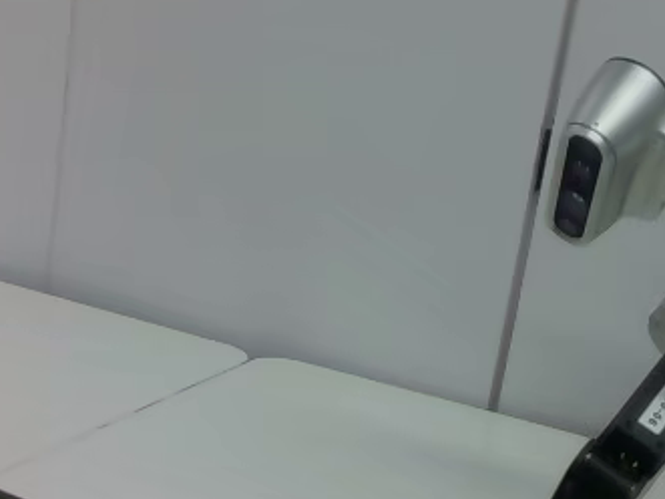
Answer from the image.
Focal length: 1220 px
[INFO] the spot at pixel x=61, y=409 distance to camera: 72.8 cm.
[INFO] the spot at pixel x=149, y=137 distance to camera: 92.9 cm.
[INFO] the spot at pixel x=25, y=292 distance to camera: 97.4 cm.
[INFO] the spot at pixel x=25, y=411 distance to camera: 71.4 cm.
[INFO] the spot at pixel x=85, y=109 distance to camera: 94.5 cm.
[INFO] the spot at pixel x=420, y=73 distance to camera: 84.6 cm.
